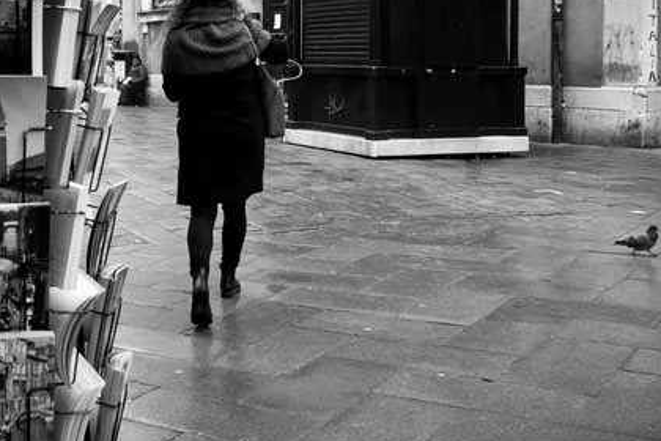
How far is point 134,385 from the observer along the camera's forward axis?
415 centimetres

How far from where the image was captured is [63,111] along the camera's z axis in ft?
7.64

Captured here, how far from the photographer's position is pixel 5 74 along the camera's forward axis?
213 centimetres

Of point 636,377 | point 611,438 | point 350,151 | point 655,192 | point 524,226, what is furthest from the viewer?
point 350,151

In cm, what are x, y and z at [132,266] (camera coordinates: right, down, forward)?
(-117, 27, 648)

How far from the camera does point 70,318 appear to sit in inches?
89.4

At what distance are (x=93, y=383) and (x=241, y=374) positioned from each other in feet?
6.50

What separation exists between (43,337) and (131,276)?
4069 millimetres

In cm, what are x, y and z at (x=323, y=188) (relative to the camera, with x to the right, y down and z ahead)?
(-6, -29, 980)

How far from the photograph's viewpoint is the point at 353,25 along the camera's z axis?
12.1m

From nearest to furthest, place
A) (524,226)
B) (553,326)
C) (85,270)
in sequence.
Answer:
(85,270) < (553,326) < (524,226)

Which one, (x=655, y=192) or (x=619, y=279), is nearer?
(x=619, y=279)

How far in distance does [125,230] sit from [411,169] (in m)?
4.20

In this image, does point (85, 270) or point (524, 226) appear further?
point (524, 226)

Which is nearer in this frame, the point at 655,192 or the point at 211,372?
the point at 211,372

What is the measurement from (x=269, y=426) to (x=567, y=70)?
11.7 metres

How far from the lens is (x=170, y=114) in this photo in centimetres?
1976

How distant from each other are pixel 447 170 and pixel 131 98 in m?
12.7

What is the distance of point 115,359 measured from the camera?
270cm

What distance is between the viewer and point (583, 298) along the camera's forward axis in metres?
5.66

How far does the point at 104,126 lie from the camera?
8.64 feet

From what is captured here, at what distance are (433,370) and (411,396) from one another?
0.34 meters

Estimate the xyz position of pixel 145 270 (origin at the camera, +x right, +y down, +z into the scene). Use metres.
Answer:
(-1.07, 0.29, 6.38)
